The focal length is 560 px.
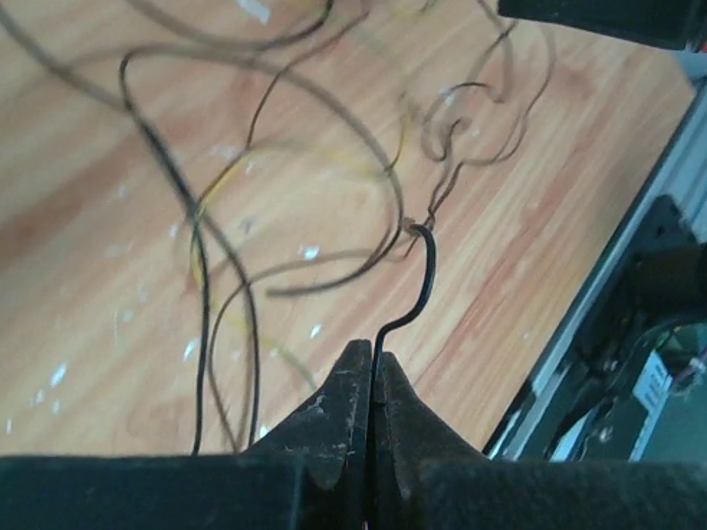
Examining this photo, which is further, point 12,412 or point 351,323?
point 351,323

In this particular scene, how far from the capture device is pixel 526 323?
0.394m

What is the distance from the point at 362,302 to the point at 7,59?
20.8 cm

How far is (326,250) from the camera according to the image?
0.322 meters

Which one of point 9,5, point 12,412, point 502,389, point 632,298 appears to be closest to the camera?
point 12,412

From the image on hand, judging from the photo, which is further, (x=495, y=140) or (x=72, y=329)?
(x=495, y=140)

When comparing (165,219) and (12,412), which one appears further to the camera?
(165,219)

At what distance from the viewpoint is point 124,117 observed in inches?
10.90

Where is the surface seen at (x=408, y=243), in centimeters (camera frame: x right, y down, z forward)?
(3.5, -1.3, 35.2)

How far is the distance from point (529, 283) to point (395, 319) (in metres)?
0.121

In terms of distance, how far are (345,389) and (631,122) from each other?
49.2cm

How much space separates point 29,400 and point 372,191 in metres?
0.209

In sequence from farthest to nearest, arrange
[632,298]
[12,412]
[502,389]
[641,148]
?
[641,148] > [632,298] > [502,389] > [12,412]

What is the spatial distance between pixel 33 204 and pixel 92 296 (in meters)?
0.047

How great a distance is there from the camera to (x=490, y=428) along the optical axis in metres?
0.362

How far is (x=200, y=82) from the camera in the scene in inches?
11.78

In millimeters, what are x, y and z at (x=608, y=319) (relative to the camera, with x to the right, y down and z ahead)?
(203, 43, 437)

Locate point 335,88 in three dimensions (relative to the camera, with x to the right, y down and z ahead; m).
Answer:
(-0.010, -0.106, 0.343)

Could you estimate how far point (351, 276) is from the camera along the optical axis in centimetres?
32.7

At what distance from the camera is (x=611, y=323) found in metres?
0.437

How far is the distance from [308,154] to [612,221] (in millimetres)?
282

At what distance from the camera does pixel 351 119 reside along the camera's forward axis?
0.344 m

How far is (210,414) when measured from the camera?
274 millimetres
